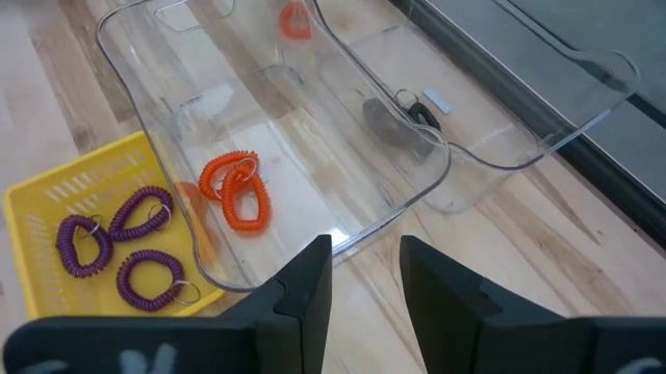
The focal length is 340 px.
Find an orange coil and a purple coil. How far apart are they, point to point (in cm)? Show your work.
Orange coil: pixel (241, 178), depth ≈ 31.0 cm
Purple coil: pixel (121, 234), depth ≈ 28.2 cm
Difference across the image ≈ 10.6 cm
Depth difference = 31.0 - 28.2 = 2.8 cm
Straight-line distance = sqrt(difference across the image^2 + depth difference^2) = sqrt(10.6^2 + 2.8^2) = 11.0 cm
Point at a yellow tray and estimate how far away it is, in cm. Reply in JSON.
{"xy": [84, 188], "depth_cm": 27.4}
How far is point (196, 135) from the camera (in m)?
0.338
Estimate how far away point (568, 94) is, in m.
0.358
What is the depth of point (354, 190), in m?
0.317
